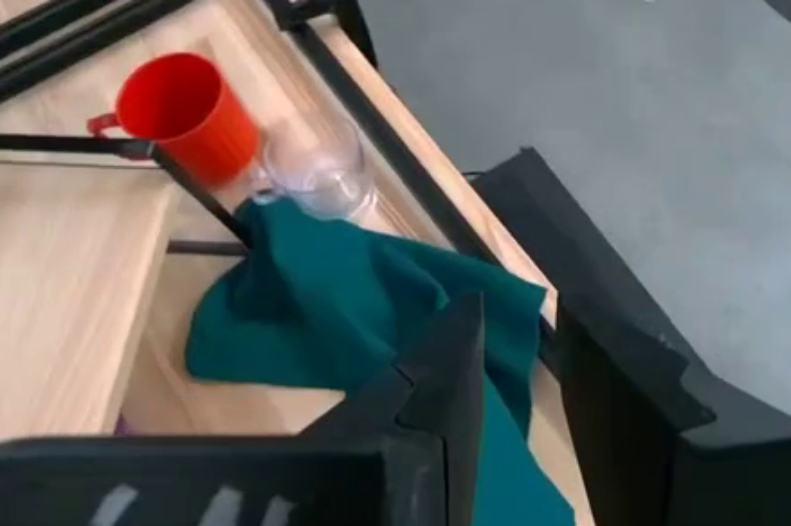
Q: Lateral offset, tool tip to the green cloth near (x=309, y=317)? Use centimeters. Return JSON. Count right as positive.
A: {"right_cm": -13.4}
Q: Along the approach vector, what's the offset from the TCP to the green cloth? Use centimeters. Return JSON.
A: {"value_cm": 29.6}
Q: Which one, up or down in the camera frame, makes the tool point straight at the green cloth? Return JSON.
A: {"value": "down"}
